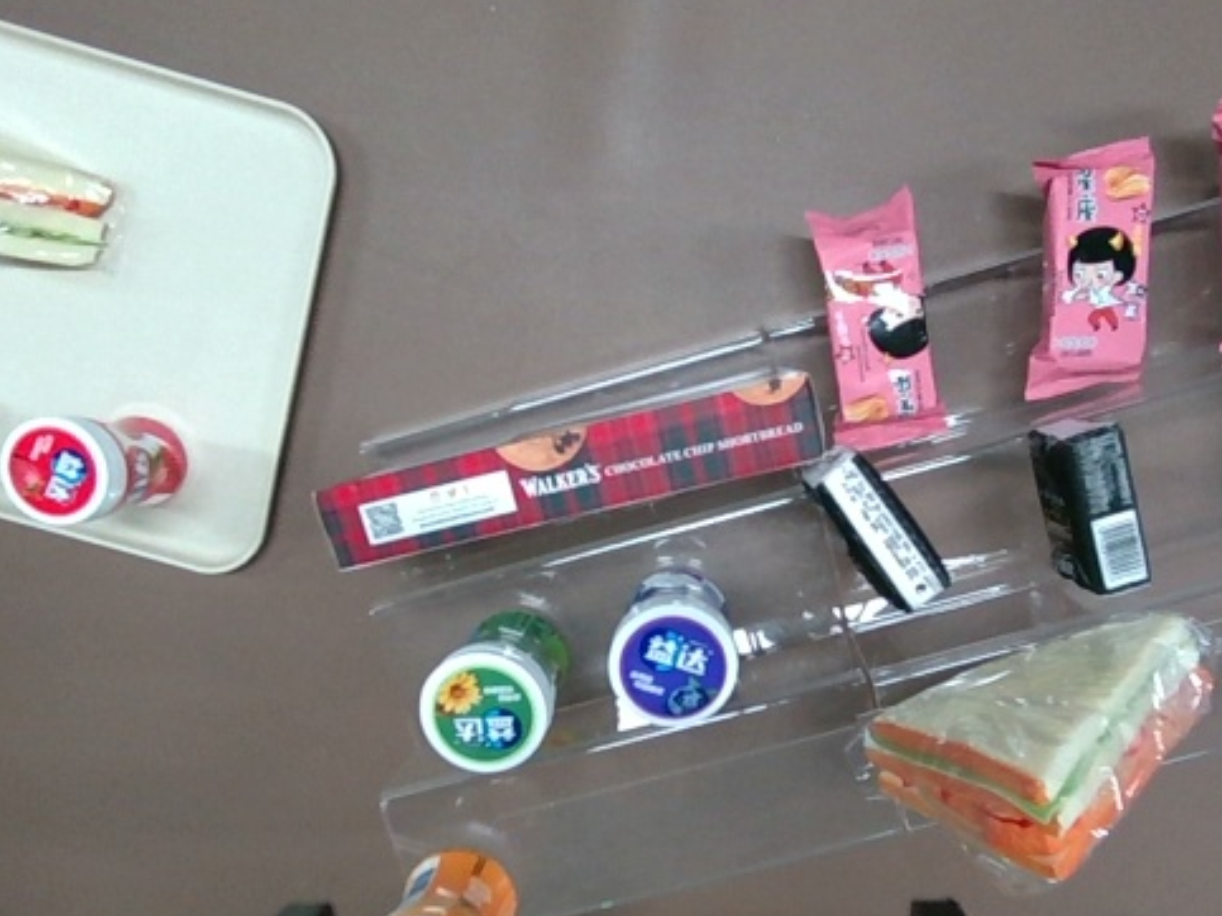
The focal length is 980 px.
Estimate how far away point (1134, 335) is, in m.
0.483
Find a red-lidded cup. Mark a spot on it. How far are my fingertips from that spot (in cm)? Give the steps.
Where the fingertips would meet: at (633, 911), depth: about 15.5 cm
Red-lidded cup: at (72, 471), depth: about 48.1 cm
Forward = object depth - fingertip depth = 48.1 - 15.5 = 32.6 cm
Right of the fingertips: about -30.0 cm
Down from the fingertips: about -10.5 cm
Distance = sqrt(forward^2 + right^2 + down^2) = sqrt(32.6^2 + (-30.0)^2 + (-10.5)^2) = 45.5 cm
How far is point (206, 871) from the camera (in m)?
0.614
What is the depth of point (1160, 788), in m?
0.599
